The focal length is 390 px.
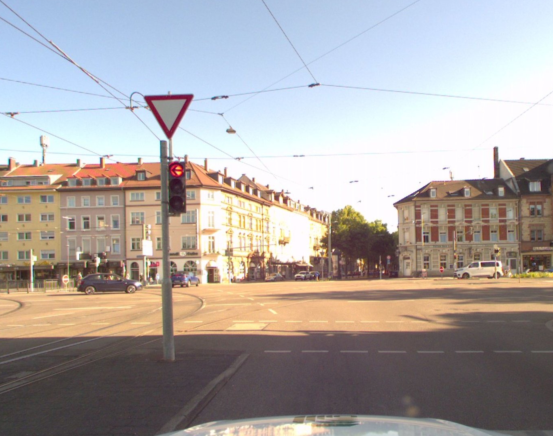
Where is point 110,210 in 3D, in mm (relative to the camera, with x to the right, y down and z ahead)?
(-24230, -839, 62087)

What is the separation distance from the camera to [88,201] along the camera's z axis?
62.6 metres

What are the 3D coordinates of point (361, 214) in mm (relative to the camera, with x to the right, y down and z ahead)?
(15609, -577, 70516)

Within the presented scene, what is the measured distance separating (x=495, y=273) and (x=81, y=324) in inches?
1549

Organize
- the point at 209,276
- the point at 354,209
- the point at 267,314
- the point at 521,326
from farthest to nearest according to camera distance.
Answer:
the point at 354,209 → the point at 209,276 → the point at 267,314 → the point at 521,326

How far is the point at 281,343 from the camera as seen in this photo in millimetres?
7582

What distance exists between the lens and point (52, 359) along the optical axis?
6656mm

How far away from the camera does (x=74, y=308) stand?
16395 mm

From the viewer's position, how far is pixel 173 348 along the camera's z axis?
21.0 feet

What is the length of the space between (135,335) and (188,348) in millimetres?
2341

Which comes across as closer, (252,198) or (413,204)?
(413,204)

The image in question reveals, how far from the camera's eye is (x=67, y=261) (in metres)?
61.8

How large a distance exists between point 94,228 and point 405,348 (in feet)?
204

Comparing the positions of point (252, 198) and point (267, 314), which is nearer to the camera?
point (267, 314)

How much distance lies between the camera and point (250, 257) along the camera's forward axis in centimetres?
6921

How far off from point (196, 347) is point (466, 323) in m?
6.76

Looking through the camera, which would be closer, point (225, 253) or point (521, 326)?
point (521, 326)

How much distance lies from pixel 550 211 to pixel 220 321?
59559 millimetres

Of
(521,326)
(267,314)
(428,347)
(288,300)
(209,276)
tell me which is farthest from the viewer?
(209,276)

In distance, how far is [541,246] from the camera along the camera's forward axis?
51.1 meters

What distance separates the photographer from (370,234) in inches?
2714

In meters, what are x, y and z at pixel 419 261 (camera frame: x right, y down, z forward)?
(21.05, 6.18, 55.08)

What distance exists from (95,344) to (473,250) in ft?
185
